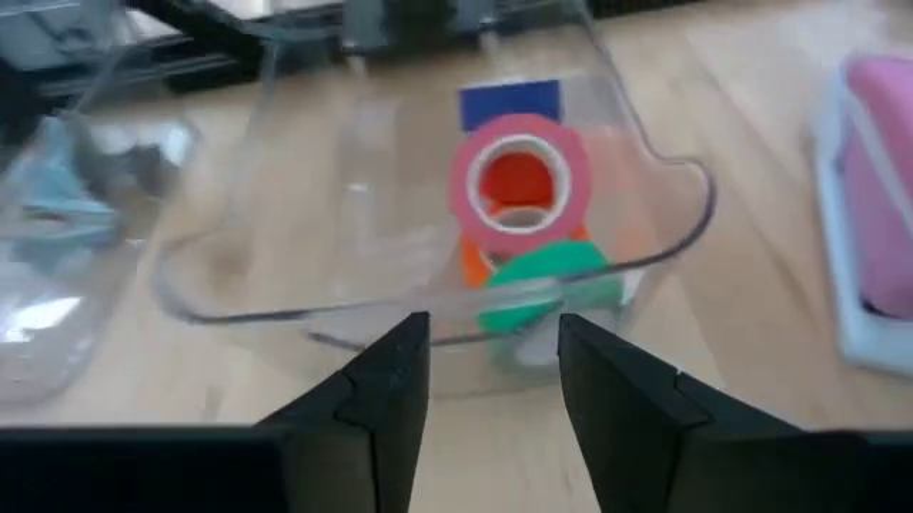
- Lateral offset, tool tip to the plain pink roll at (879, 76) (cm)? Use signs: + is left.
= -18.9
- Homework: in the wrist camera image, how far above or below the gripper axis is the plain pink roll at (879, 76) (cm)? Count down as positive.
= -5.9
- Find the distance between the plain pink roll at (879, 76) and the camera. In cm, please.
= 21.6
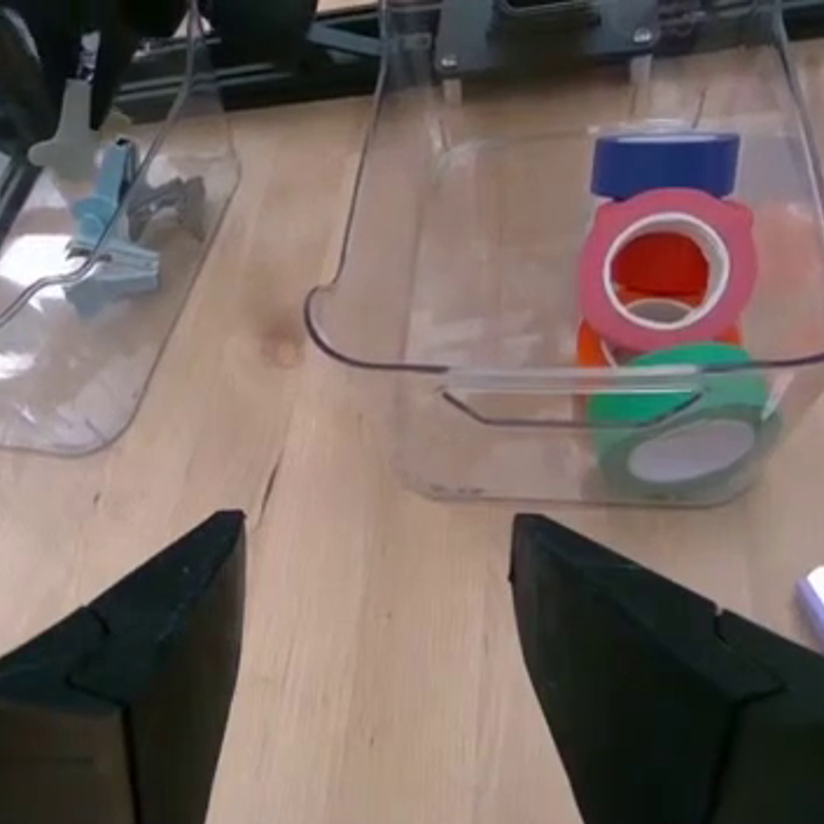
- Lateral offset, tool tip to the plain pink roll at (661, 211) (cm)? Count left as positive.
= -12.1
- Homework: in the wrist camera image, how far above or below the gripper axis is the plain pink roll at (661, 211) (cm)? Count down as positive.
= -2.9
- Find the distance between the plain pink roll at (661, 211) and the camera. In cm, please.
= 28.5
